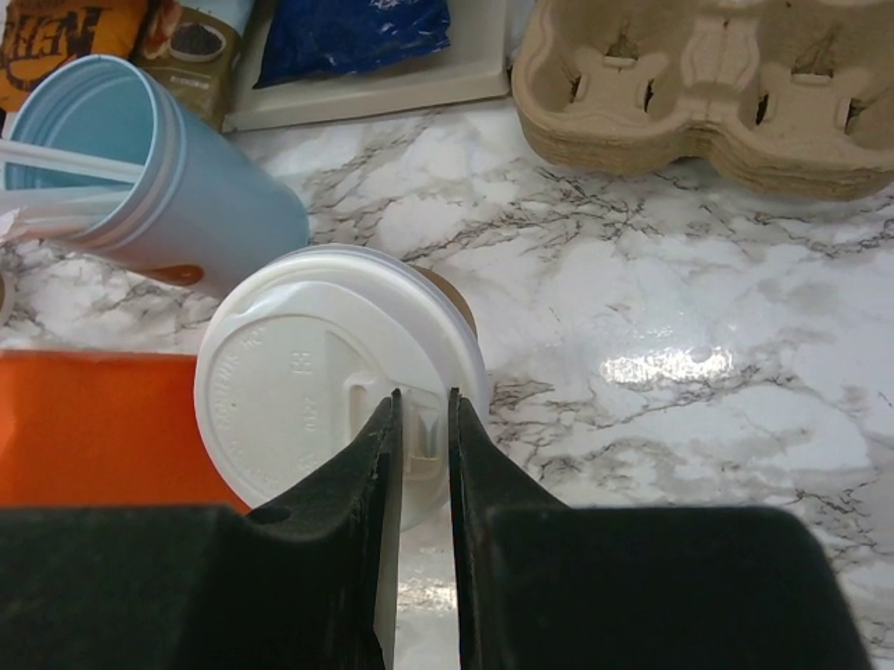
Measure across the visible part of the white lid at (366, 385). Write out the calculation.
Real size ≈ 8.4 cm
Opposite edges: (199, 361), (488, 403)
Size in the image = sqrt((488 - 199)^2 + (403 - 361)^2) = 292 px
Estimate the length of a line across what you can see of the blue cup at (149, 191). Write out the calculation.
Real size ≈ 9.7 cm
Opposite edges: (98, 256), (204, 124)
Size in the image = sqrt((204 - 98)^2 + (256 - 124)^2) = 169 px
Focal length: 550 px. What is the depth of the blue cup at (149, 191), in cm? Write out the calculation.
Distance = focal length * real size / size in the image = 550 * 9.7 / 169 = 31.6 cm
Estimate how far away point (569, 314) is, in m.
0.364
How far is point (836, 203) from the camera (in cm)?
33.4
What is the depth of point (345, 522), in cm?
6.9
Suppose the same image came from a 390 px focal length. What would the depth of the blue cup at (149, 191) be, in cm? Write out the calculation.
Distance = focal length * real size / size in the image = 390 * 9.7 / 169 = 22.4 cm
